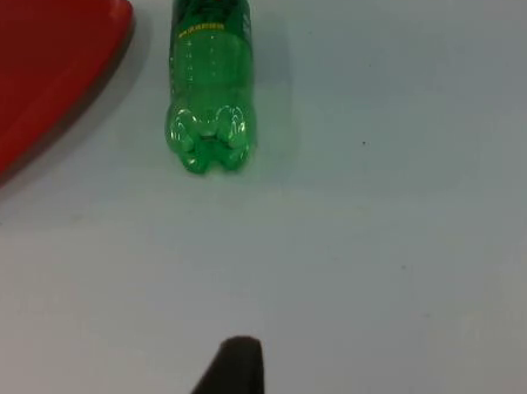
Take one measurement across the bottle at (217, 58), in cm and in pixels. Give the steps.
Physical size: about 6.1 cm
Edge pixels: (169, 58), (251, 58)
Apparent size = 251 - 169 = 82 px
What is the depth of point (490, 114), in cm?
55.2
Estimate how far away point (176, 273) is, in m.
0.459
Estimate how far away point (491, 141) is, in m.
0.533
